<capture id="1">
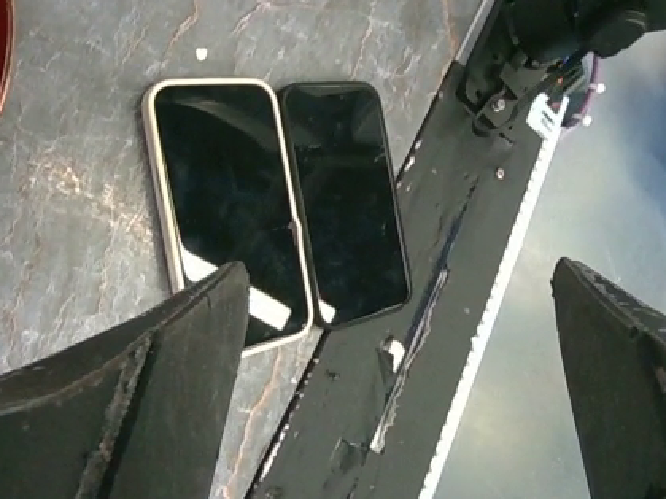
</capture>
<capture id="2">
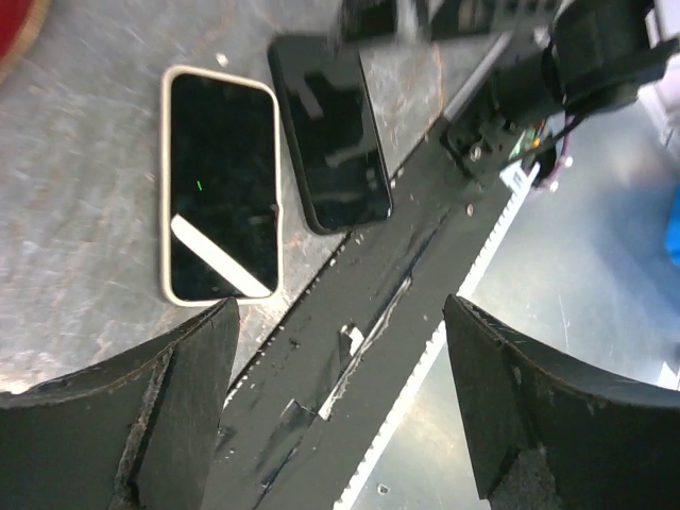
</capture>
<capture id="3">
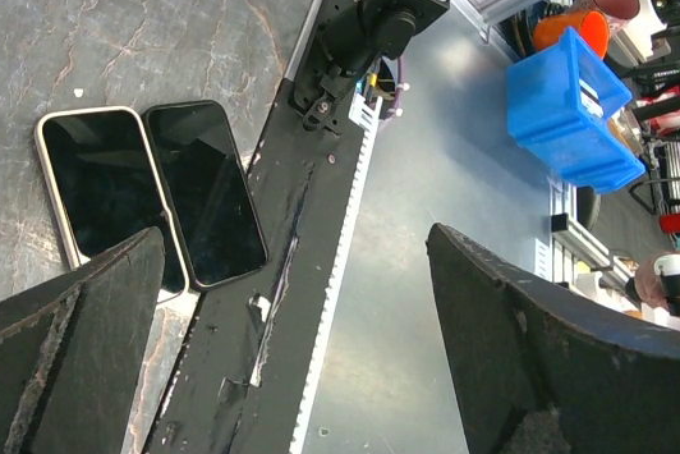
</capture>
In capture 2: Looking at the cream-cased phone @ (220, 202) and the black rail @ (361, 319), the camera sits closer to the cream-cased phone.
